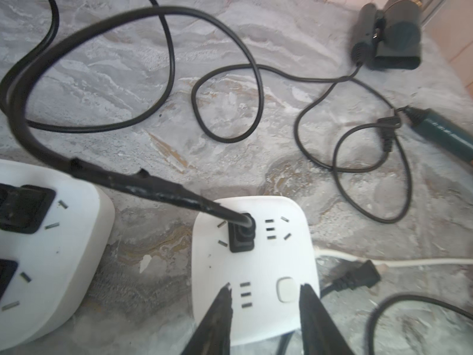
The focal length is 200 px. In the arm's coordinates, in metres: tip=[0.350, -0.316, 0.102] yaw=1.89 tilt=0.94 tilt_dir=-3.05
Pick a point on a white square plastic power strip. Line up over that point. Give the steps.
White square plastic power strip: at (266, 272)
Where the gripper would land: (244, 289)
Offset right in the picture ≈ 0.016 m
Offset up in the picture ≈ 0.010 m
Picture right, in the arm's axes = (cos(yaw), sin(yaw)) = (cos(1.89), sin(1.89)) = (-0.314, 0.949)
Picture up, in the arm's axes = (-sin(yaw), cos(yaw)) = (-0.949, -0.314)
Move = offset right × picture right + offset up × picture up = 0.016 × (-0.314, 0.949) + 0.010 × (-0.949, -0.314) = (-0.015, 0.012) m
Goal = tip + move = (0.350, -0.316) + (-0.015, 0.012) = (0.335, -0.304) m
Distance to move = √((-0.015)² + 0.012²) = 0.019 m
Already lined up (within 0.02 m)? 0.019 < 0.02, so yes
